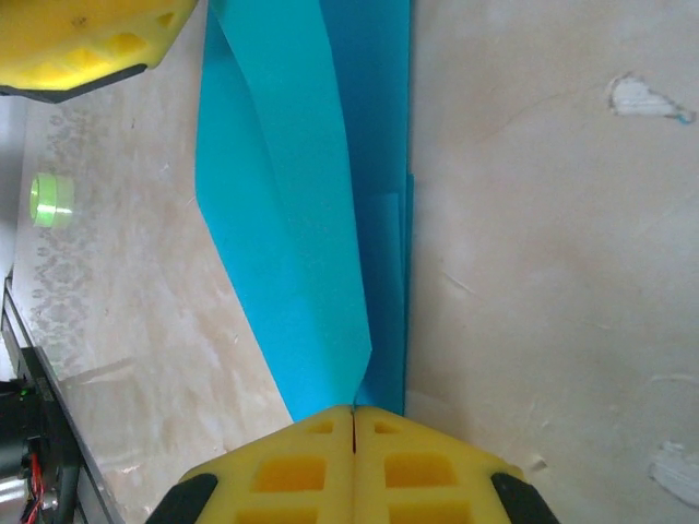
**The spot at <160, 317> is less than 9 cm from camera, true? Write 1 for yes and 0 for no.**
0

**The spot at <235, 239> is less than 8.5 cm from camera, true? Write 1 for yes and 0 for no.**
0

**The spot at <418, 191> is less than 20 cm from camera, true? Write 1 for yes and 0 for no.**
1

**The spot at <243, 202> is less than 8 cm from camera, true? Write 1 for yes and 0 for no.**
0

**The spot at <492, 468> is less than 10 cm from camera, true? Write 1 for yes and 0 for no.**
1

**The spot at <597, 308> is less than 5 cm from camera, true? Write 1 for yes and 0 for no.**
0

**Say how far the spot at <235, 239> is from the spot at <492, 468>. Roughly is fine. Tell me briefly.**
Somewhere around 10 cm.

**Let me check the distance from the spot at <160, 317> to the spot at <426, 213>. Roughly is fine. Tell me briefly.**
~15 cm

